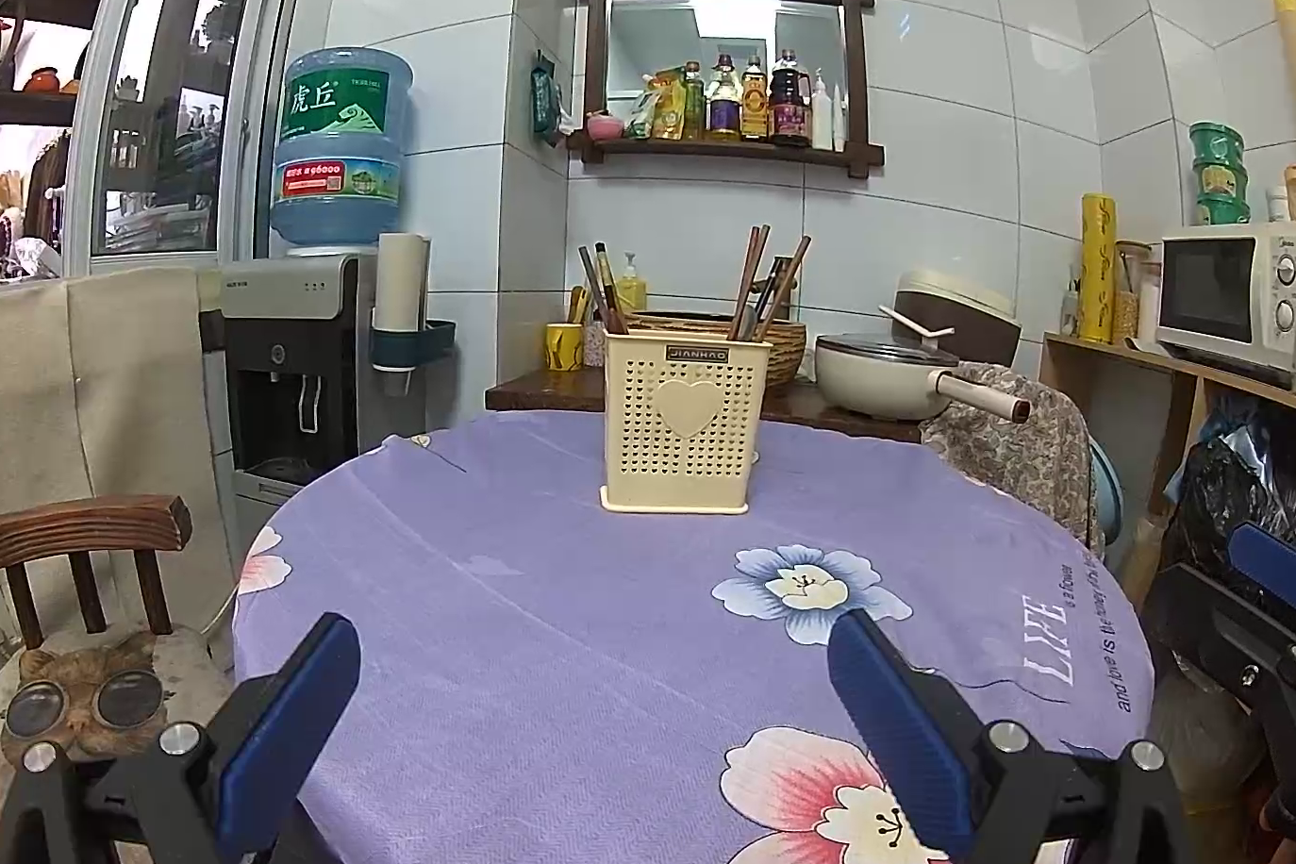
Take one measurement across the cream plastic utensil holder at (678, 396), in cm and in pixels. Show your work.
Real size ≈ 13.2 cm
Edge pixels: (606, 419), (756, 429)
Apparent size = √((756 - 606)² + (429 - 419)²) = 150 px
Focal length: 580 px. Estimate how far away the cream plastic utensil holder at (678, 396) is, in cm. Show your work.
Depth = focal length · real size / apparent size = 580 · 13.2 / 150 = 51.0 cm
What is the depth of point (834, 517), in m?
0.496
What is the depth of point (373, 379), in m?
0.976
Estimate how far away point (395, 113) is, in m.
0.922
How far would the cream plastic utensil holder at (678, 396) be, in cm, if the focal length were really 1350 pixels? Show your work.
Depth = focal length · real size / apparent size = 1350 · 13.2 / 150 = 118.8 cm
